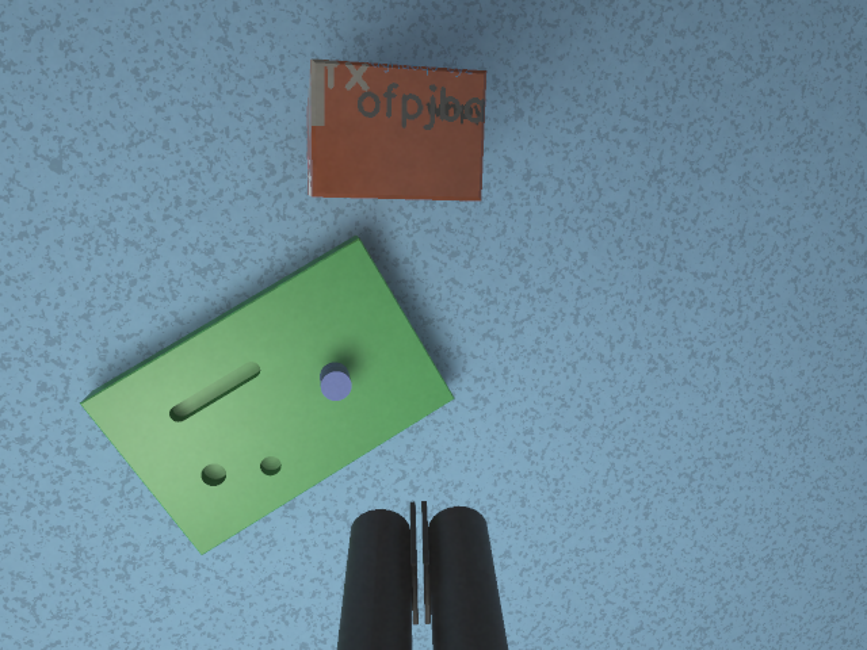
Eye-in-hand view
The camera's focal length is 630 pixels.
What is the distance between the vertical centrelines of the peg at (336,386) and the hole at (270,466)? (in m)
0.04 metres
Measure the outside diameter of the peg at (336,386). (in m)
0.01 metres
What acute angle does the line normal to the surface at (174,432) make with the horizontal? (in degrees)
90°
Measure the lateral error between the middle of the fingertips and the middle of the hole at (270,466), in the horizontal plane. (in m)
0.05 metres
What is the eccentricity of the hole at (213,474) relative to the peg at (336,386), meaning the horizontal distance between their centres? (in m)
0.05 metres
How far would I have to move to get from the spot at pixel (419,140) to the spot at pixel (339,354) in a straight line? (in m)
0.10 metres
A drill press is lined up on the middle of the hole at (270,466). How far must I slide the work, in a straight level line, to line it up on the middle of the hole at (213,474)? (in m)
0.02 metres
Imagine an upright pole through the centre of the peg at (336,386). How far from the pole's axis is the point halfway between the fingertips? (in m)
0.01 metres
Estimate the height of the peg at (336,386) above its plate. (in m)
0.01 metres
